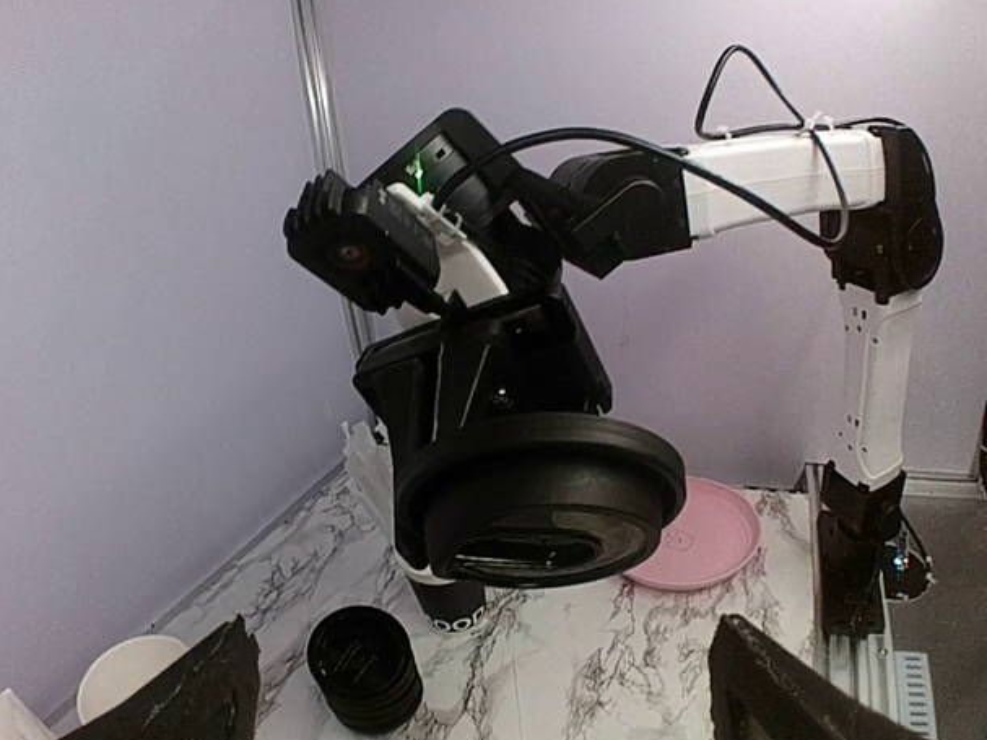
(1) If I wanted my jaws lined up with the black plastic lid seen at (360,652), how far would I slide sideways? Measure in cm. Answer in a sentence.
Solution: The sideways correction needed to align the end effector with the black plastic lid seen at (360,652) is 10.2 centimetres left.
(2) Distance the end effector must still advance to draw even with the black plastic lid seen at (360,652)? Measure in cm. Answer in a sentence.
Solution: Counting only the direction the gripper points, the black plastic lid seen at (360,652) is ahead of the jaw tips by 22.3 centimetres.
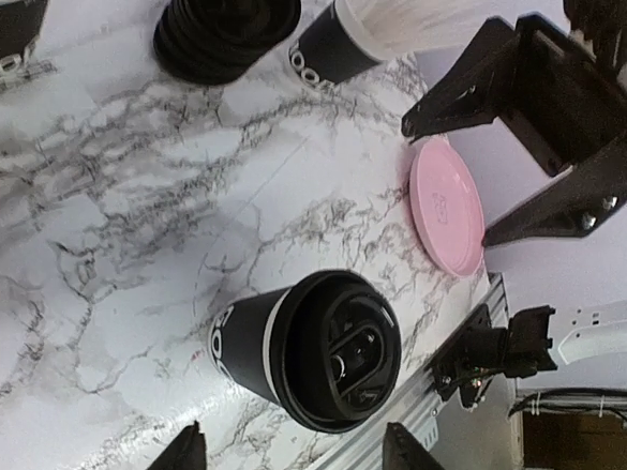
(3) If I wanted my jaws lined up with the cup seen at (313,345), how far would I slide sideways? Measure in cm. Answer in a sentence.
Solution: The sideways correction needed to align the end effector with the cup seen at (313,345) is 0.9 centimetres right.
(4) Distance the end effector must still advance to draw even with the cup seen at (313,345)? Measure in cm. Answer in a sentence.
Solution: Counting only the direction the gripper points, the cup seen at (313,345) is ahead of the jaw tips by 6.7 centimetres.
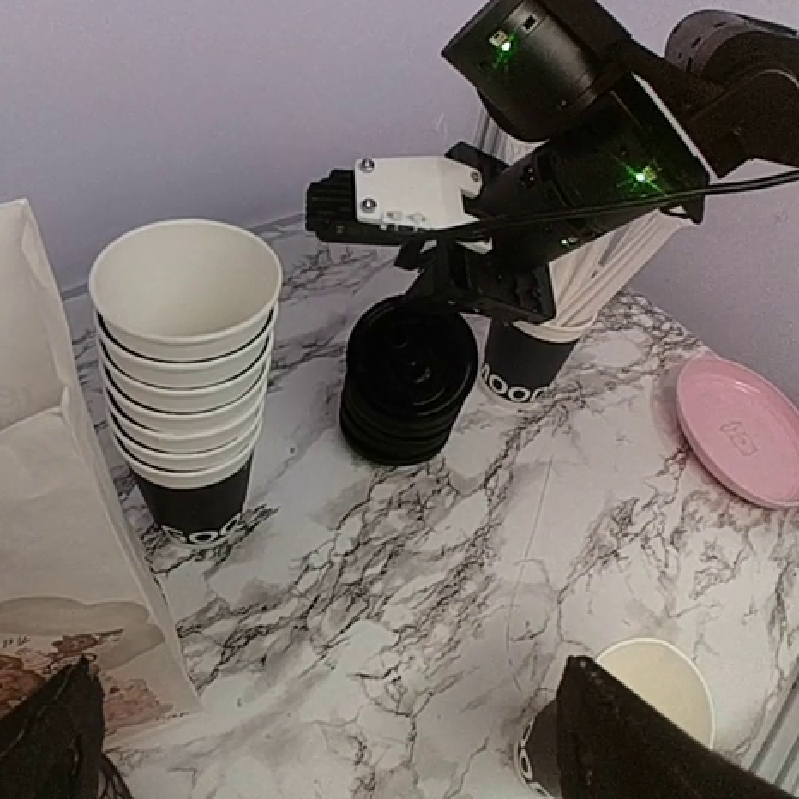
(5) If I wanted my jaws lined up with the cup seen at (184,292), how far would I slide sideways? Measure in cm. Answer in a sentence.
Solution: The sideways correction needed to align the end effector with the cup seen at (184,292) is 7.2 centimetres left.
(6) Distance the end effector must still advance to draw even with the cup seen at (184,292)? Measure in cm. Answer in a sentence.
Solution: Counting only the direction the gripper points, the cup seen at (184,292) is ahead of the jaw tips by 21.9 centimetres.
